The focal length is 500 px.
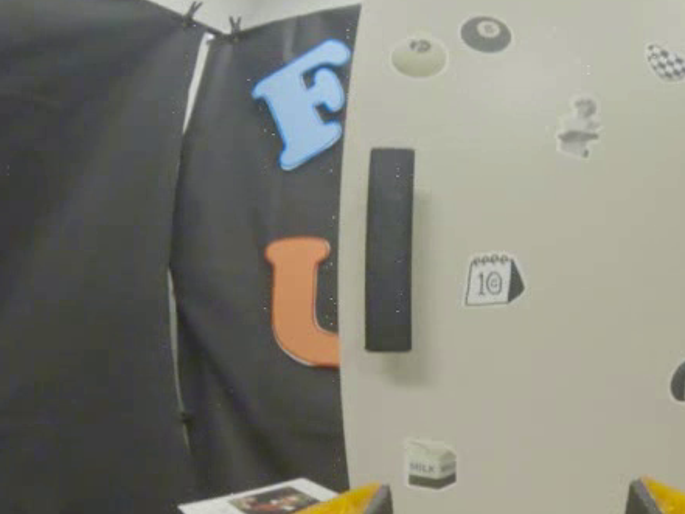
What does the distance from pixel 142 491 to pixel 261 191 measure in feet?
2.755

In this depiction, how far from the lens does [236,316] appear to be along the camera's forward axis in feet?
3.667

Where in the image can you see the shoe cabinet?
[559, 319]

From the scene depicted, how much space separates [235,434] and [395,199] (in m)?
1.015

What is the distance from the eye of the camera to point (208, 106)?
4.085 ft

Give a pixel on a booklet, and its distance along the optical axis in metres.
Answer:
(257,508), 0.721 metres

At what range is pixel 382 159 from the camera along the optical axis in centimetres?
27.7

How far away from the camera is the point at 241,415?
1110 mm

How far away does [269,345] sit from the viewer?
3.620ft

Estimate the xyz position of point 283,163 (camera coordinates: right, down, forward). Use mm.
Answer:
(-145, -244, 1141)

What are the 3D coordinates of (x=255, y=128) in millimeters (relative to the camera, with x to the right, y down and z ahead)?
(-235, -366, 1217)

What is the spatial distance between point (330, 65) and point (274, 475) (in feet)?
3.611

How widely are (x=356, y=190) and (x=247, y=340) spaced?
2.915 feet

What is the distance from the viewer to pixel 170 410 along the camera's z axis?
109.7cm

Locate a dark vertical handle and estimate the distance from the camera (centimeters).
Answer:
(389,249), 27.0 centimeters

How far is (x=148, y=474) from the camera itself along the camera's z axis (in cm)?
99.2

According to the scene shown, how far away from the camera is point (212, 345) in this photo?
1107 millimetres
